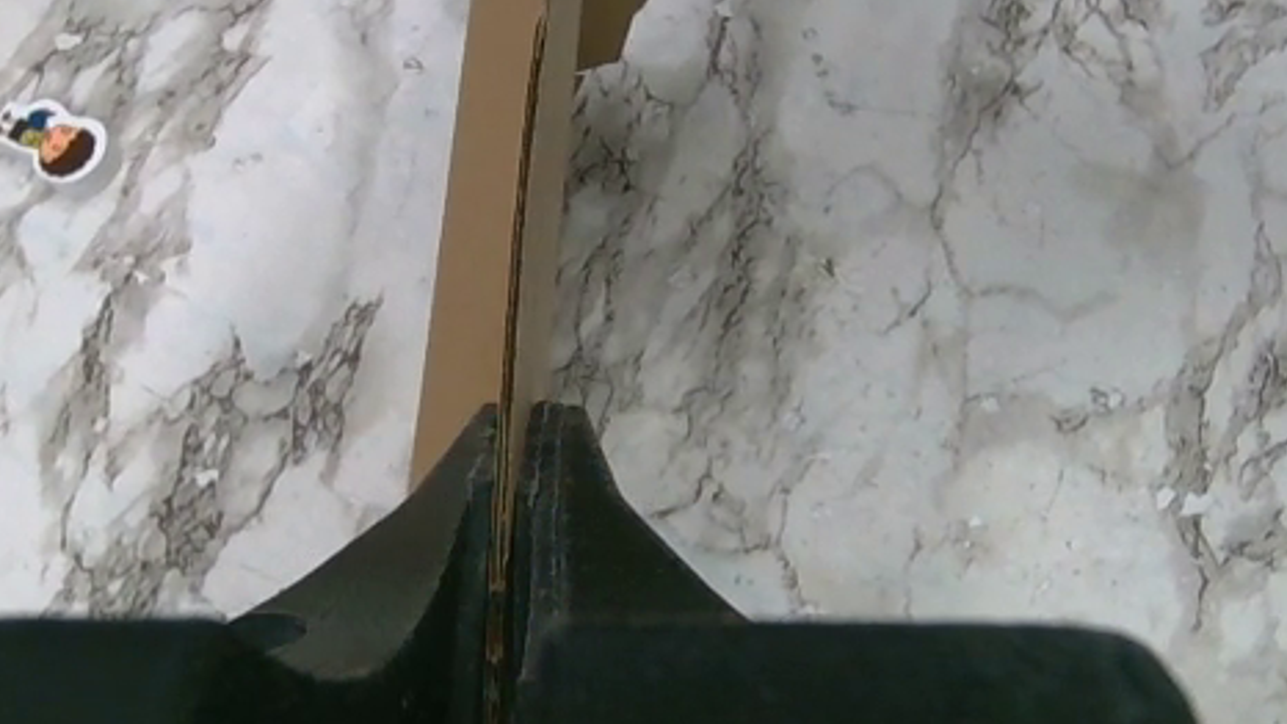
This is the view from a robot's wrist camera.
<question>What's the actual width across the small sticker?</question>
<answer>2.7 centimeters or so.</answer>
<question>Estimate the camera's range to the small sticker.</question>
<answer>That's 43.0 centimeters.</answer>
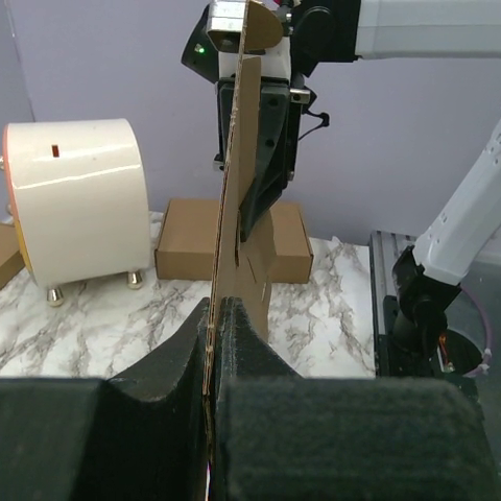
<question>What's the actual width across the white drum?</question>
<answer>16.8 centimeters or so.</answer>
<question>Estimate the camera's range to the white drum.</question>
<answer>That's 52.7 centimeters.</answer>
